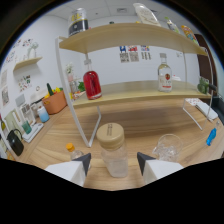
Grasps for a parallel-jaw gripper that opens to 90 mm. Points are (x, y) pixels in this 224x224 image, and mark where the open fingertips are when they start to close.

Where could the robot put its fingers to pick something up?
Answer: [[95, 149], [131, 141]]

